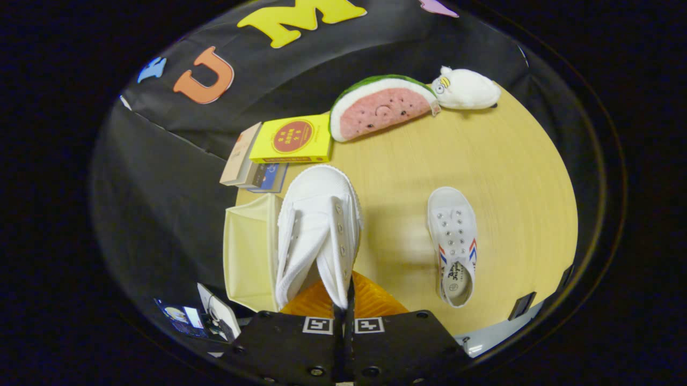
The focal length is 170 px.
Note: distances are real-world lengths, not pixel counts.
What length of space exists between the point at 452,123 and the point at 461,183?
19.6 centimetres

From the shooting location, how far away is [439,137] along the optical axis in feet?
1.165

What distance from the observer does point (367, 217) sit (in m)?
0.368

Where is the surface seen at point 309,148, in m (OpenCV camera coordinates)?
(-0.107, -0.152, 0.454)

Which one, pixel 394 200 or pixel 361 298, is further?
pixel 394 200

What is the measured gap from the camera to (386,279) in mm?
297

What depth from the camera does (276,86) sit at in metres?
0.486

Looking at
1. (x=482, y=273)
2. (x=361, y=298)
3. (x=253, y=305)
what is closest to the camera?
(x=361, y=298)

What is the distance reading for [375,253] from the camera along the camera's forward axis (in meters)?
0.330

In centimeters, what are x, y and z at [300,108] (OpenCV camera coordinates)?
(-19.9, -42.1, 61.0)

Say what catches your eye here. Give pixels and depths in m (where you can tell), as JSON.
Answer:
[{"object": "pale yellow fabric storage box", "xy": [248, 252], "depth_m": 0.376}, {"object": "watermelon-slice plush", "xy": [381, 107], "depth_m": 0.343}, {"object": "red disc", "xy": [292, 140], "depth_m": 0.471}, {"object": "round wooden table", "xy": [515, 177]}]

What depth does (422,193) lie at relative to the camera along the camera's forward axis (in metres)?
0.332

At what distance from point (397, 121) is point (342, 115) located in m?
0.141

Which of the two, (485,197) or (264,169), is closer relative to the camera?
(485,197)

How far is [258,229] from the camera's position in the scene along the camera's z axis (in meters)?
0.433

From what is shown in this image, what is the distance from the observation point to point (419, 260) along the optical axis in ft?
0.933

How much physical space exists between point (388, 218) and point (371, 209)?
45 mm

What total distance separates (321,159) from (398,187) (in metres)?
0.231
